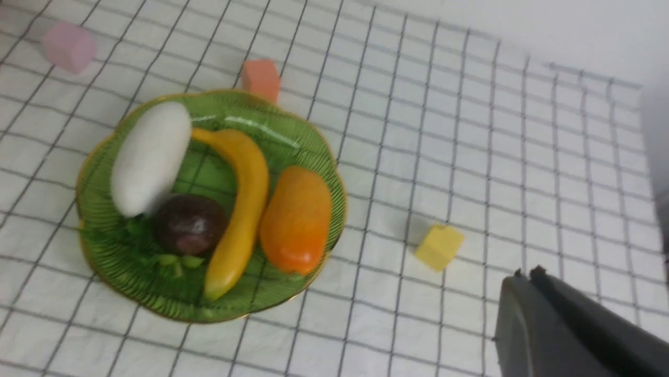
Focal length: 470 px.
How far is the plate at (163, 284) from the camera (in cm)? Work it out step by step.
True size ≈ 25.0 cm
Opposite edges: (80, 219), (345, 194)
Size in pixels = sqrt((345 - 80)^2 + (219 - 194)^2) = 266 px
Distance = focal length * true size / size in pixels = 470 * 25.0 / 266 = 44.2 cm
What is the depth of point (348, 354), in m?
0.46
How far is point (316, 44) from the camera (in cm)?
65.3
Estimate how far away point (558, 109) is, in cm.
69.0
